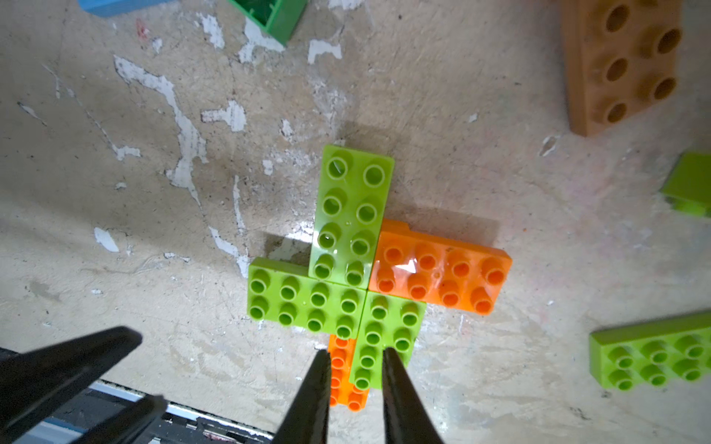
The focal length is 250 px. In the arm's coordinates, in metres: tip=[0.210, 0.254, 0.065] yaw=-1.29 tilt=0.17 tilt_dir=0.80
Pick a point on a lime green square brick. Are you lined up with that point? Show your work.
Lime green square brick: at (290, 299)
Where the gripper would land: (362, 300)
Gap right in the image ≈ -0.037 m
Gap up in the image ≈ 0.001 m
Image right, in the arm's axes = (cos(yaw), sin(yaw)) = (cos(-1.29), sin(-1.29)) = (0.277, -0.961)
Image up, in the arm's axes = (-sin(yaw), cos(yaw)) = (0.961, 0.277)
Move = gap right × image right + gap up × image up = -0.037 × (0.277, -0.961) + 0.001 × (0.961, 0.277) = (-0.009, 0.036) m
Target = tip + move = (0.210, 0.254) + (-0.009, 0.036) = (0.201, 0.290) m
Length of the move = √((-0.009)² + 0.036²) = 0.037 m
Lined up (within 0.02 m)? 0.037 ≥ 0.02, so no
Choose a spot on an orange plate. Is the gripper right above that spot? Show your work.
Orange plate: at (428, 269)
Where the gripper would land: (362, 300)
Gap right in the image ≈ 0.031 m
Gap up in the image ≈ 0.021 m
Image right, in the arm's axes = (cos(yaw), sin(yaw)) = (cos(-1.29), sin(-1.29)) = (0.277, -0.961)
Image up, in the arm's axes = (-sin(yaw), cos(yaw)) = (0.961, 0.277)
Move = gap right × image right + gap up × image up = 0.031 × (0.277, -0.961) + 0.021 × (0.961, 0.277) = (0.029, -0.024) m
Target = tip + move = (0.210, 0.254) + (0.029, -0.024) = (0.239, 0.230) m
Length of the move = √(0.029² + (-0.024)²) = 0.038 m
Lined up (within 0.02 m)? 0.038 ≥ 0.02, so no
